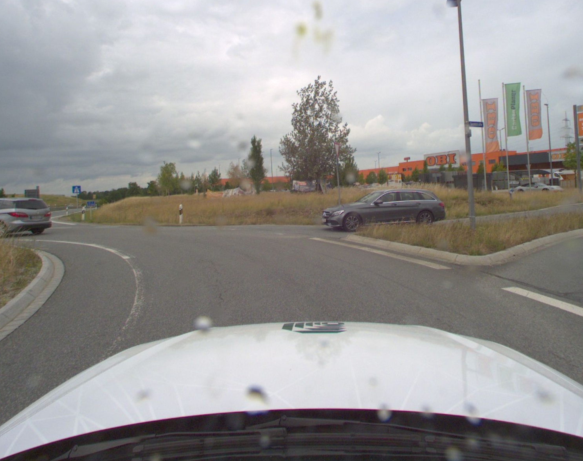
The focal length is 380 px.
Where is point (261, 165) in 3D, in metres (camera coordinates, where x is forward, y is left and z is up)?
(40.35, 3.24, 6.85)

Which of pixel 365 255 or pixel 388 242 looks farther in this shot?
pixel 388 242

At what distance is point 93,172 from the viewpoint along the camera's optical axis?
44720 mm

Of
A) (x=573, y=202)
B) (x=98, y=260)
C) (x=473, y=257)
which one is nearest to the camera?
(x=473, y=257)

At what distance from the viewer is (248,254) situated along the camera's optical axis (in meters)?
8.94

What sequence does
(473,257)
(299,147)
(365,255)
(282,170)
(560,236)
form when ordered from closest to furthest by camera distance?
(473,257) < (365,255) < (560,236) < (299,147) < (282,170)

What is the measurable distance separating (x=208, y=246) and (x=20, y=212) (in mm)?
9982

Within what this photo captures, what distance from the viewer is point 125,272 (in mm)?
7507

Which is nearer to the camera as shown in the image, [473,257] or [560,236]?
[473,257]

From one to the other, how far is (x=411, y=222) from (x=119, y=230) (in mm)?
12933

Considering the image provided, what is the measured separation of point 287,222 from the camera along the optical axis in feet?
56.2

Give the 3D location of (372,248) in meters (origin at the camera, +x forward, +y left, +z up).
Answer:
(9.10, -1.93, -0.41)

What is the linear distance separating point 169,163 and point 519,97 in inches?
1750

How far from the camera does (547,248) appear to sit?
27.1 ft

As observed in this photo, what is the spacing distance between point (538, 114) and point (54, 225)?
35.8m

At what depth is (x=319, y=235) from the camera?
40.3 feet

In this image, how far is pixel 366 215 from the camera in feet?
43.4

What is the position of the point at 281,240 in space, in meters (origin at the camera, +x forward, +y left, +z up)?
(11.03, 0.27, -0.26)

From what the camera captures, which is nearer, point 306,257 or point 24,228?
point 306,257

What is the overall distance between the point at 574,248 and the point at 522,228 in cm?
126

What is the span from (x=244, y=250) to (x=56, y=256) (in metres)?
4.78

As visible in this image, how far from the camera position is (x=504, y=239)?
28.4 ft

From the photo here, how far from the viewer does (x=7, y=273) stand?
24.5 ft
